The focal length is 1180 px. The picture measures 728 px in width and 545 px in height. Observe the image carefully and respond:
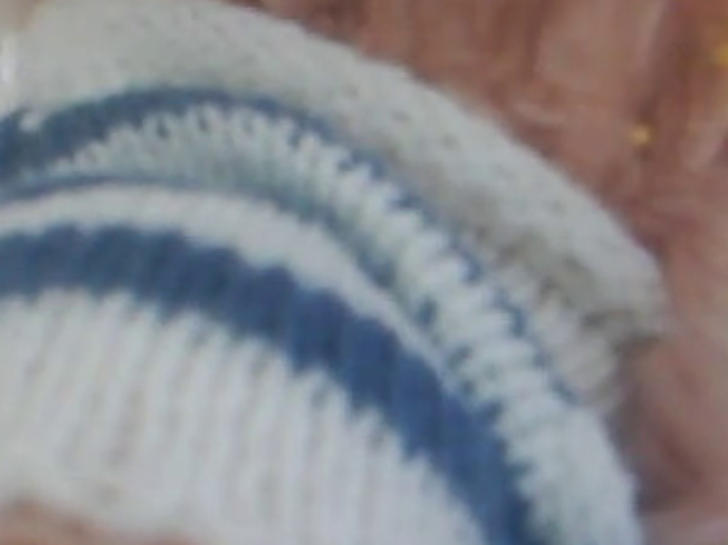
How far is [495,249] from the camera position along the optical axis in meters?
0.092

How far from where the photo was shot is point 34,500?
0.209 ft

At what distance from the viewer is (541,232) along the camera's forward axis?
0.093 meters

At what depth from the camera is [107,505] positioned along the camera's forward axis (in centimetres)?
6.4
